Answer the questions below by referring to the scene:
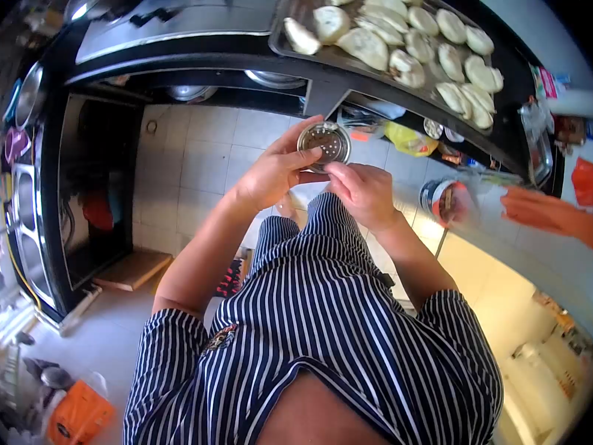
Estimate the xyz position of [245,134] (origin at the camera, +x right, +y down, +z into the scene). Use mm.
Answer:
(-281, -494, 1185)

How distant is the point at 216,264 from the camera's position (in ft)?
1.027

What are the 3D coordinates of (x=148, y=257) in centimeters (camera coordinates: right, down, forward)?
(-104.2, 24.5, 134.1)

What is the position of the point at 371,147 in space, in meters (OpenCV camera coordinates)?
(0.436, -0.430, 1.207)

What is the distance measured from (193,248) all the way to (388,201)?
0.301 metres

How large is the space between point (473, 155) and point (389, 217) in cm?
104.5

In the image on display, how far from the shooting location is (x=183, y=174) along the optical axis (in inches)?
48.65

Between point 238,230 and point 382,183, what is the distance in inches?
8.68

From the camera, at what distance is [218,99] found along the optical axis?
1038mm

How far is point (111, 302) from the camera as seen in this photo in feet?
2.849

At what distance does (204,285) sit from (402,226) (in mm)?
322

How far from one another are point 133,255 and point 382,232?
162.1 cm

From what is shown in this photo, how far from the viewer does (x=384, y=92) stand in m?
0.525

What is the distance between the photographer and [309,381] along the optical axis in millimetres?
158

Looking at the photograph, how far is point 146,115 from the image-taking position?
107.8 centimetres

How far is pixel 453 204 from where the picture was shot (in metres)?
1.118

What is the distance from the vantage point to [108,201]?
1040 mm
